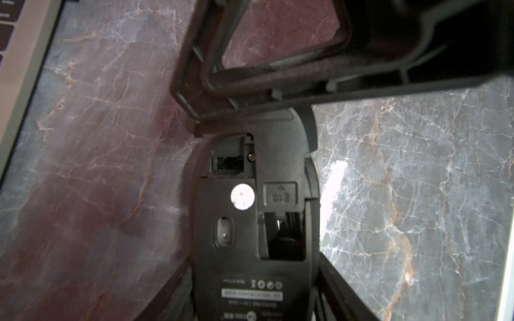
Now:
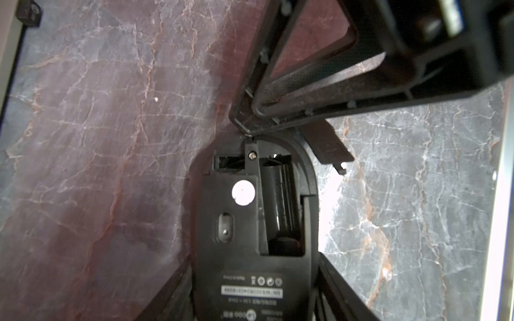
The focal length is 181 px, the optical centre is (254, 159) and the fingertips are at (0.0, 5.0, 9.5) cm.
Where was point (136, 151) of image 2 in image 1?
[169, 135]
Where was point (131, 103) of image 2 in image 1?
[167, 87]
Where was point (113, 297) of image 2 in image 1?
[138, 281]
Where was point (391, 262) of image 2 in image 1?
[413, 267]
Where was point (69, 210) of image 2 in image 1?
[98, 188]
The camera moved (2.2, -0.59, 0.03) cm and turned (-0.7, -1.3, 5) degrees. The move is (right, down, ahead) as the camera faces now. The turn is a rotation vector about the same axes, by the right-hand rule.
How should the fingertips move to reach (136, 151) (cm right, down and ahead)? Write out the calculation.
Same point in image 1: (169, 135)
Lens distortion: small
Without the rotation = (169, 135) rotated by (0.7, 1.3, -5) degrees = (172, 140)
Shift in x = 172 − 136 = 36 px
Pixels from centre = 172 − 254 = -82 px
Depth = (focal length × move right − pixels from centre × move ahead) / shift = (181 × 2.2 − (-82) × 0.03) / 36 = (398.2 − (-2.46)) / 36 = 400.66 / 36 = 11.1 cm
Right of the camera = (x − centre x) × depth / focal length = (136 − 254) × 11.1 / 181 = -7.2 cm
Down from the camera = (y − centre y) × depth / focal length = (151 − 159) × 11.1 / 181 = -0.5 cm
From the fingertips = (right, down, depth) − fingertips = (-7.2, -0.5, 11.1) − (0.0, 5.0, 9.5) = (-7.2, -5.5, 1.6) cm
Would the fingertips close on that exact spot? no
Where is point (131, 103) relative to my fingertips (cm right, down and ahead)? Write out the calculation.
Same point in image 1: (167, 87)
Lens distortion: small
Without the rotation = (167, 87) rotated by (0.7, 1.3, -5) degrees = (166, 93)
Shift in x = 166 − 131 = 35 px
Pixels from centre = 166 − 254 = -88 px
Depth = (focal length × move right − pixels from centre × move ahead) / shift = (181 × 2.2 − (-88) × 0.03) / 35 = (398.2 − (-2.64)) / 35 = 400.84 / 35 = 11.5 cm
Right of the camera ≈ -7.9 cm
Down from the camera ≈ -3.3 cm
From the fingertips = (right, down, depth) − fingertips = (-7.9, -3.3, 11.5) − (0.0, 5.0, 9.5) = (-7.9, -8.3, 2.0) cm
Would the fingertips close on that exact spot? no
